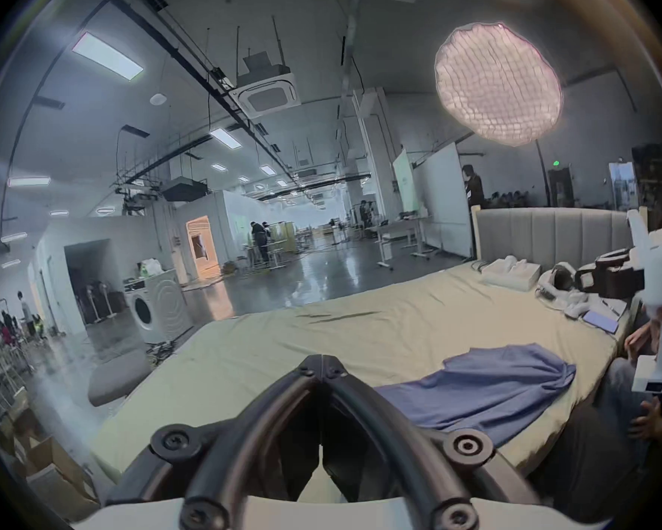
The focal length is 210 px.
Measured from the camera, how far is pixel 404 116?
597.1cm

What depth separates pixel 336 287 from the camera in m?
3.28

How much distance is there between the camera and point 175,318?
2.15 m

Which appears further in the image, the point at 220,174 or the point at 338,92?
the point at 220,174

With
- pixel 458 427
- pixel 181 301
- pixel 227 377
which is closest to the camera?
pixel 458 427

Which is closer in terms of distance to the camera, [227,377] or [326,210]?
[227,377]

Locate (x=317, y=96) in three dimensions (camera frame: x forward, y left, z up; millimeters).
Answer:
(5291, 396, 5273)

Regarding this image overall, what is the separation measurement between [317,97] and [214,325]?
702.6cm

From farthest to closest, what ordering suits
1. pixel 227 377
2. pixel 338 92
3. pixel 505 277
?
1. pixel 338 92
2. pixel 505 277
3. pixel 227 377

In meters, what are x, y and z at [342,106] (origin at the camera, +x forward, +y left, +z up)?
(5.618, -0.398, 5.100)

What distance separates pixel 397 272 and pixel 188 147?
549.3cm

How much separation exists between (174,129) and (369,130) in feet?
19.69

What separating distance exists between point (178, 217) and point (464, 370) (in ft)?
29.17

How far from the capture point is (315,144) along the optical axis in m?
7.42

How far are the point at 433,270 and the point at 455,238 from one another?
31.93 inches

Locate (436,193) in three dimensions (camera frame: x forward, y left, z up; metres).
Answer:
(3.447, -1.923, 1.305)

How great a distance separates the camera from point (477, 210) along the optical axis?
1.21m

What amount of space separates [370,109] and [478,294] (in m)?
5.13

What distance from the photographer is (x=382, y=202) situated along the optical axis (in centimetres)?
616.4

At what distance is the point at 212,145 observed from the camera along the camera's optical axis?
5.61 m

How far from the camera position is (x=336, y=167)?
759.2 cm

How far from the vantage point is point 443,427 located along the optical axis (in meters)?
0.31
